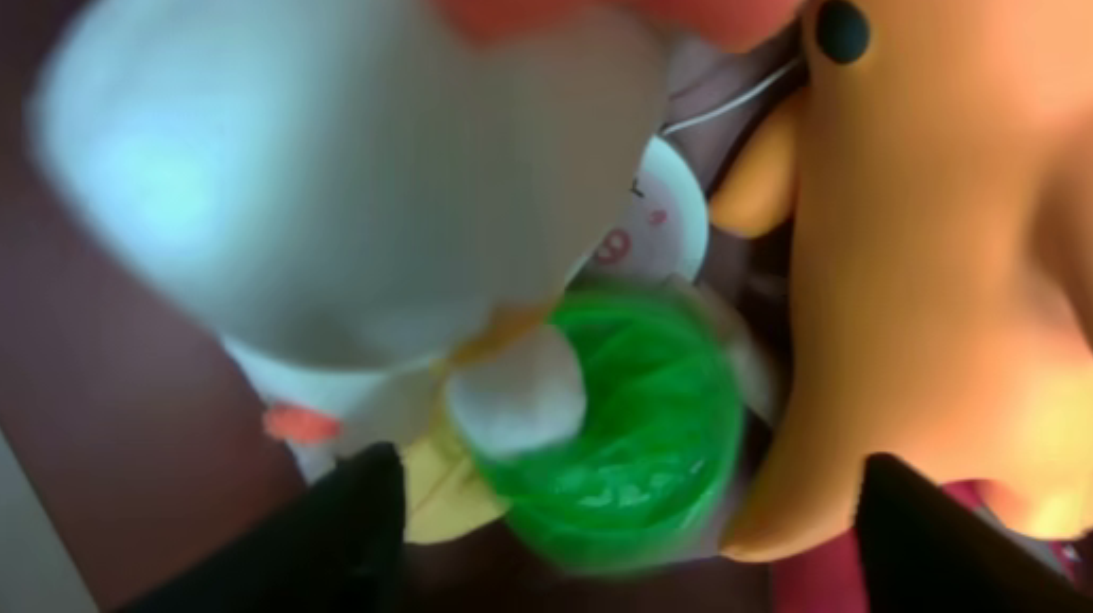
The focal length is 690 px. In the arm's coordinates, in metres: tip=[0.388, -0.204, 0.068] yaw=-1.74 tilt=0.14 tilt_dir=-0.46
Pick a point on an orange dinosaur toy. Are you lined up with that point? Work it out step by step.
Orange dinosaur toy: pixel (975, 166)
Where the gripper would land: (621, 337)
Gap right in the image ~ 0.049 m
Gap up in the image ~ 0.042 m
Image right, in the arm's axes = (cos(yaw), sin(yaw)) = (cos(-1.74), sin(-1.74)) = (-0.168, -0.986)
Image up, in the arm's axes = (-sin(yaw), cos(yaw)) = (0.986, -0.168)
Move = gap right * image right + gap up * image up = 0.049 * (-0.168, -0.986) + 0.042 * (0.986, -0.168) = (0.033, -0.055) m
Goal = tip + move = (0.388, -0.204) + (0.033, -0.055) = (0.421, -0.259) m
Length of the move = sqrt(0.033**2 + (-0.055)**2) = 0.064 m
Lined up (within 0.02 m)? 0.064 >= 0.02, so no
